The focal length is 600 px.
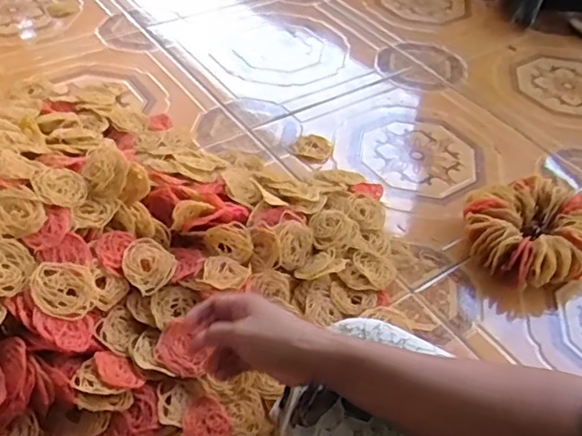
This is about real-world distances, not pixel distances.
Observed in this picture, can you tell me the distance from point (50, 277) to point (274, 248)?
264 millimetres

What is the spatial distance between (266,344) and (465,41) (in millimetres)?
952

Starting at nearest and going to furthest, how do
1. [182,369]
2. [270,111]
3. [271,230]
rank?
1. [182,369]
2. [271,230]
3. [270,111]

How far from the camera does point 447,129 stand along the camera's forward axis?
40.89 inches

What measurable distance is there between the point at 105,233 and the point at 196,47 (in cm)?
61.9

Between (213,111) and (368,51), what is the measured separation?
37.3 centimetres

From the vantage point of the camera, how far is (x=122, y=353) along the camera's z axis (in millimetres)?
650

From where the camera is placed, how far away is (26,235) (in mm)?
637

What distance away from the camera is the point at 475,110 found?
1072 mm

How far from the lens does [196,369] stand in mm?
649

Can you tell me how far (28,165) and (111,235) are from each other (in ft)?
0.440

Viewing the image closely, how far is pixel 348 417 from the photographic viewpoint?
51.3cm

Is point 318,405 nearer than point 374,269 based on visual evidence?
Yes

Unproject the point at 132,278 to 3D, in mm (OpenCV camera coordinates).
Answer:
(-178, 68, 675)

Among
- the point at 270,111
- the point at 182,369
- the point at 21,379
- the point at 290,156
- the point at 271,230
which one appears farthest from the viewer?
the point at 270,111

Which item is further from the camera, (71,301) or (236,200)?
(236,200)

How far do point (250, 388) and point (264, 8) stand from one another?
934mm

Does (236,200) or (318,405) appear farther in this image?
(236,200)

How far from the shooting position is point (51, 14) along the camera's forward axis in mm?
1263

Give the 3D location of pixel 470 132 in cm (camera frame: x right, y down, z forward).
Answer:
(30.6, -14.5, 102.7)

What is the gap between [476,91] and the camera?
1.122 metres

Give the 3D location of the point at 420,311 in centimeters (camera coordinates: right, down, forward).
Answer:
(16.4, 11.9, 76.4)

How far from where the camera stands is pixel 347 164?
0.954 metres
